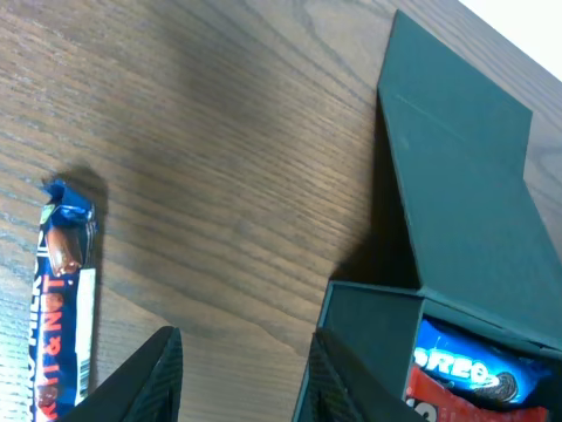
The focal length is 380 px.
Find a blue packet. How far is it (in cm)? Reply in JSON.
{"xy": [61, 308], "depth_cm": 18.0}
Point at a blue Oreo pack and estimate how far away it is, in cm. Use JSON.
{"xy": [495, 376], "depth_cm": 27.7}
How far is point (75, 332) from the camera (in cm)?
18.6
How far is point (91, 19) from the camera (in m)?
0.223
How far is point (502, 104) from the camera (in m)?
0.382
